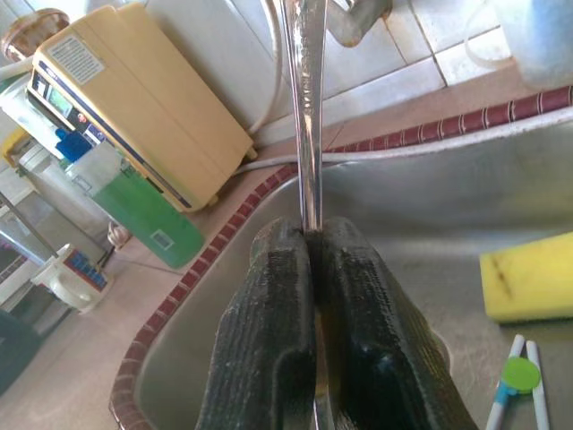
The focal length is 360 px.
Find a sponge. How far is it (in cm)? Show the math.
Position in the image: (525, 278)
Endpoints: (526, 245), (532, 319)
Span in pixels = √((532 − 526)² + (319 − 245)²) = 74 px
True span ≈ 6.4 cm
Depth = focal length × true span / span in pixels = 360 × 6.4 / 74 = 31.1 cm
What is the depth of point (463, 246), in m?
0.378
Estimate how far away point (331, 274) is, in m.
0.072
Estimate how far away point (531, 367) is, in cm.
27.2
